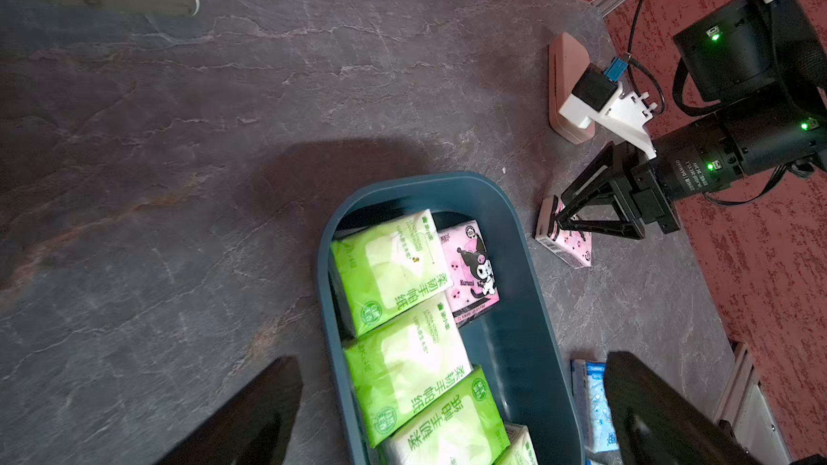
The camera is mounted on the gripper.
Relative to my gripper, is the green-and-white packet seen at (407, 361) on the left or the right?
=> left
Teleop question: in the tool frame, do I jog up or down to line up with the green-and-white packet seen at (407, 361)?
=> down
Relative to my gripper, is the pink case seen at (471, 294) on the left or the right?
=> right
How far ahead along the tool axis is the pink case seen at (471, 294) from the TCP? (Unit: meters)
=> 0.136 meters
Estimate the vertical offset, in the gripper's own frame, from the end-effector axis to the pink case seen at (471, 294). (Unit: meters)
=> down: 0.103 meters
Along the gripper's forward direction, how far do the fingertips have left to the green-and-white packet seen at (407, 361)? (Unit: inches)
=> 2.5 inches
